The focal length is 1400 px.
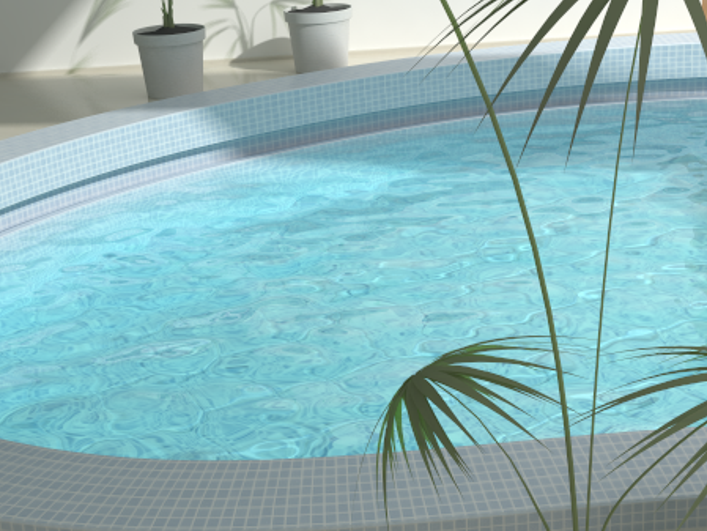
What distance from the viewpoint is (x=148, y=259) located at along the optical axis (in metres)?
6.04

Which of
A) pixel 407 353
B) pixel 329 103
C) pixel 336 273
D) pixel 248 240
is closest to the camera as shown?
pixel 407 353

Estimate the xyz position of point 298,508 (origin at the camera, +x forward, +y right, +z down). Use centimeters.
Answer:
(312, -12, 55)

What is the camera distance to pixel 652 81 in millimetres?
8452

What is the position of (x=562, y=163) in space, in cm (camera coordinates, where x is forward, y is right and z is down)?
(717, 107, -52)

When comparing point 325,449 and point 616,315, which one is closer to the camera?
point 325,449

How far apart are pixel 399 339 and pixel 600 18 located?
15.2 ft

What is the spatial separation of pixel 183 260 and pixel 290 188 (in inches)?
45.6

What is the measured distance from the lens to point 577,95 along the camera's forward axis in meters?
8.44

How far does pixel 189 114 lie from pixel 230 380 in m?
2.87

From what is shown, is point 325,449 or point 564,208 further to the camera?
point 564,208

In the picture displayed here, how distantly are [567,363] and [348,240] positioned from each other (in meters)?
1.69

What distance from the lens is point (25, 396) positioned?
4684 mm

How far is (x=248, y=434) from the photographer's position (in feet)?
14.1

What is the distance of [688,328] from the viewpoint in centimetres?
492

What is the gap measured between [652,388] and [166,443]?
264cm

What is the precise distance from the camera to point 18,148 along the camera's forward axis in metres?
6.67

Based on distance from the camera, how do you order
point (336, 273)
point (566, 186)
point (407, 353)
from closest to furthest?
1. point (407, 353)
2. point (336, 273)
3. point (566, 186)

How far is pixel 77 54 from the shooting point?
8953 millimetres

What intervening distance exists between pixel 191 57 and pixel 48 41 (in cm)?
143

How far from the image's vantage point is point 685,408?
4295mm

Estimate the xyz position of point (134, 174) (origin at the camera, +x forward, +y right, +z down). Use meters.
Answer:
(7.25, -1.13, -0.47)

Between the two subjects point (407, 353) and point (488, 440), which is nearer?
point (488, 440)
